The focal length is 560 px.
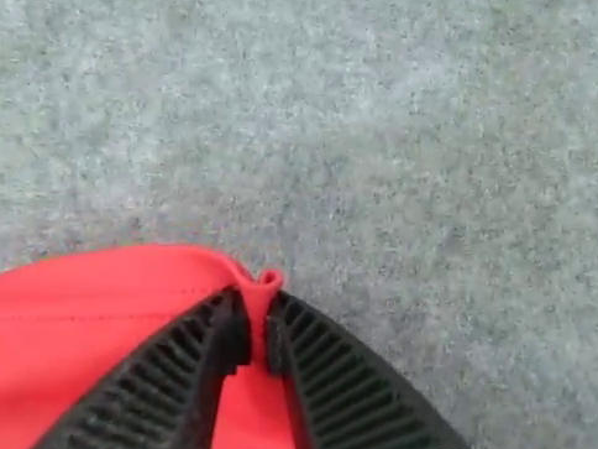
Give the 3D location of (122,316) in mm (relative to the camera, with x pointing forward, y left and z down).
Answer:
(150, 47, 25)

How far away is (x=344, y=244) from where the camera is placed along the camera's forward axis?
0.561ft

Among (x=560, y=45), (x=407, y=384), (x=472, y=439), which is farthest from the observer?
(x=560, y=45)

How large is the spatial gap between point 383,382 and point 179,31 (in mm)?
132

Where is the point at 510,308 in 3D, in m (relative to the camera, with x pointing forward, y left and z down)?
(0.171, -0.064, 0.025)

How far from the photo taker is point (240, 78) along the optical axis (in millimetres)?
179

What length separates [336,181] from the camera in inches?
6.88

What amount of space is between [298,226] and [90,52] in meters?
0.086

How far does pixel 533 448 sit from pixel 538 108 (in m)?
0.104

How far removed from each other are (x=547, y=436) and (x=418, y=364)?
4.2cm

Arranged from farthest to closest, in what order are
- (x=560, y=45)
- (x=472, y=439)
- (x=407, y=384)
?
(x=560, y=45) > (x=472, y=439) > (x=407, y=384)

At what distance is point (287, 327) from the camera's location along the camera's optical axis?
0.123 meters

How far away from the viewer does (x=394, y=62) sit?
18.4 cm

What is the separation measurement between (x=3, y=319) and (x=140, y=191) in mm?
51

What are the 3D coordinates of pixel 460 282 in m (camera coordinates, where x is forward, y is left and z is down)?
(0.171, -0.049, 0.018)

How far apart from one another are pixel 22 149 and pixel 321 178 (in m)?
0.092

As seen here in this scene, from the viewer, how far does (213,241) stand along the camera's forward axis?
6.65 inches

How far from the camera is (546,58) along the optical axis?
0.615 ft

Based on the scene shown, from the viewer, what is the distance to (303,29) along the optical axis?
7.24 inches

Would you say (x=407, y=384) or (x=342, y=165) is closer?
(x=407, y=384)

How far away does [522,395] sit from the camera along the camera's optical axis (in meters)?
0.166

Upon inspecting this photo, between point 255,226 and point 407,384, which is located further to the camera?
point 255,226

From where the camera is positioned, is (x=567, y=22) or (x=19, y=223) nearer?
(x=19, y=223)
